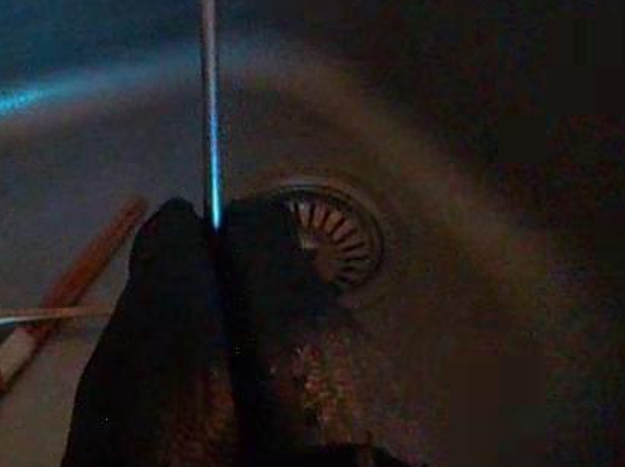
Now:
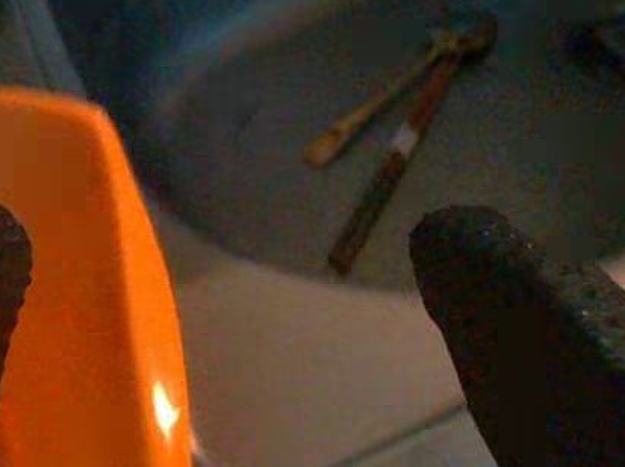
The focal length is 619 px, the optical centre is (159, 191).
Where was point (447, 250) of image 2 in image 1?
on the gripper
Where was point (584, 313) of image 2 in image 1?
on the gripper
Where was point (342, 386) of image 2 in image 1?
out of view
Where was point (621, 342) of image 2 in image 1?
on the gripper
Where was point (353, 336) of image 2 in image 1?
out of view
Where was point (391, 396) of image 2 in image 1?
out of view
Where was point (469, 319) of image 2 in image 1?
on the gripper
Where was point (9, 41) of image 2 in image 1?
out of view
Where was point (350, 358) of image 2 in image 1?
out of view
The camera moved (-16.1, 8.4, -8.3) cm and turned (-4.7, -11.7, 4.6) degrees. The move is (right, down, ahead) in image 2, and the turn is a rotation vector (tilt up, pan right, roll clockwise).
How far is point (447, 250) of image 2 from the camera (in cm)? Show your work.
Same point in image 1: it moves with the camera, so can't triangulate
Depth ~ 9.1 cm
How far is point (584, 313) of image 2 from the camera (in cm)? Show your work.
Same point in image 1: it moves with the camera, so can't triangulate
Depth ~ 6.6 cm
